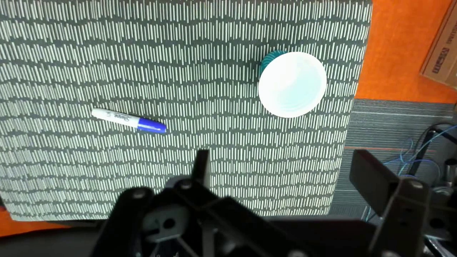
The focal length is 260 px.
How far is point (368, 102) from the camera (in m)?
1.248
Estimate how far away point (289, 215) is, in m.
0.657
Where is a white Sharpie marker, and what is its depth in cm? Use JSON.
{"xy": [141, 123], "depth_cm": 49.8}
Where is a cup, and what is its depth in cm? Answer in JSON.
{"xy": [292, 82], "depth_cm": 37.9}
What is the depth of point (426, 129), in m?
1.325
